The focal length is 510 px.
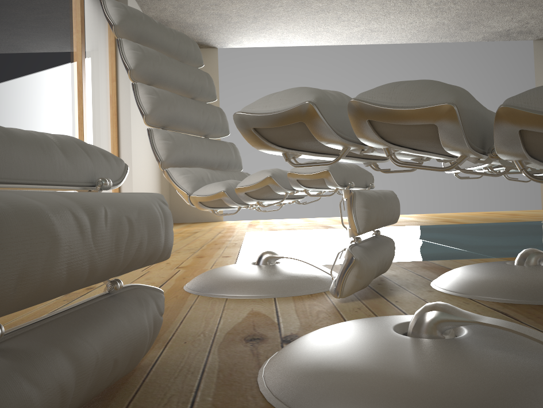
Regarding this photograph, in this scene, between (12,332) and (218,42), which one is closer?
(12,332)

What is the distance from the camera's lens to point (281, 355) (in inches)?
33.2

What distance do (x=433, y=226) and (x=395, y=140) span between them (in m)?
4.00

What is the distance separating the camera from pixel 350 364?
714 millimetres

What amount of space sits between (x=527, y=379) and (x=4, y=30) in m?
3.05

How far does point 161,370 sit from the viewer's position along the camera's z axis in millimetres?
871

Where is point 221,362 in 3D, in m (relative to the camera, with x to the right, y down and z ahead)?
(-0.09, 0.28, 0.90)

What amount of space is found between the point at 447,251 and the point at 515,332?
1805 mm

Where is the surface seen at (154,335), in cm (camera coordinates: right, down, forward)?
(-19, 22, 85)

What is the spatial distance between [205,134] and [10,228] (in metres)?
1.55

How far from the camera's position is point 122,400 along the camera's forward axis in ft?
2.45

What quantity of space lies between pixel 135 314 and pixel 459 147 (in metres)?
0.53

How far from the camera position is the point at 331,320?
3.86ft

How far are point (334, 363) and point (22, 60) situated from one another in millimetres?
2974

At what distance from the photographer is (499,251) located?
7.83ft

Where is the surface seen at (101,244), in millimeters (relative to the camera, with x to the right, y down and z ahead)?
(-203, 48, 611)

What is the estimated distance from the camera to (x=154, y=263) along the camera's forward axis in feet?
2.80

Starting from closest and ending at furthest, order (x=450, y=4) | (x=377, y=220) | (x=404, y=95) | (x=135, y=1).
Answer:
1. (x=404, y=95)
2. (x=377, y=220)
3. (x=135, y=1)
4. (x=450, y=4)

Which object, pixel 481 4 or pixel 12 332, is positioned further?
pixel 481 4

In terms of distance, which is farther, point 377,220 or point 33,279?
point 377,220

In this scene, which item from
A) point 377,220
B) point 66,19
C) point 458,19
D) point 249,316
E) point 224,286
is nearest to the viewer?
point 249,316

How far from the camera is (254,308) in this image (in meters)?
1.34

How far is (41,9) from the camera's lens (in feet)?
10.8
